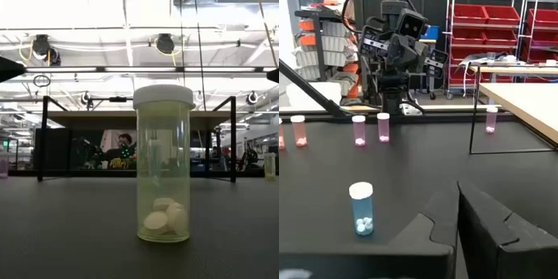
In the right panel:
Give your best guess for how wide the blue bottle seen at <361, 209> is. Measure in centimetres. Leave out the unit. -> 2.3
Please tell me how long the blue bottle seen at <361, 209> is. Measure in centimetres. Leave out the unit. -> 6.6
